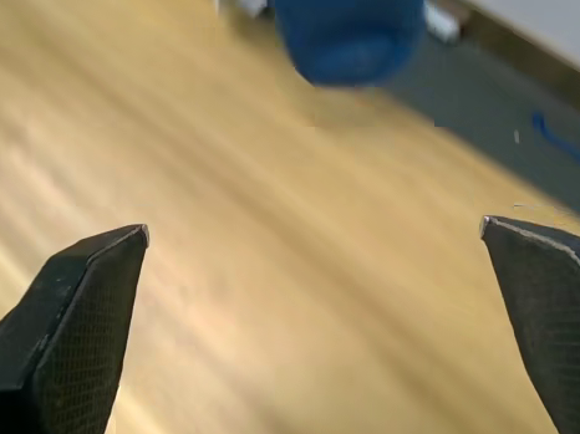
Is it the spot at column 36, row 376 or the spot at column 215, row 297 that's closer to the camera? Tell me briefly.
Looks like the spot at column 36, row 376.

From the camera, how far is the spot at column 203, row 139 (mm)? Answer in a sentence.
The camera is 348mm from the spot at column 203, row 139.

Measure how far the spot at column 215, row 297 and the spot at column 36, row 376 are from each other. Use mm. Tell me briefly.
Somewhere around 239mm.

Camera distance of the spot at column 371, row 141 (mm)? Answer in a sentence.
It's about 348mm away.

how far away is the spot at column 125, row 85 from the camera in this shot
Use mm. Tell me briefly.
Depth: 366mm.

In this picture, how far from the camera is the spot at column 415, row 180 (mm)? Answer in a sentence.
That's 334mm.

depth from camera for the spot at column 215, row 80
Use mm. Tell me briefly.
Around 370mm.

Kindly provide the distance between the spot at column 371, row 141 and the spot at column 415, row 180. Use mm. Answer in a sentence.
I get 42mm.

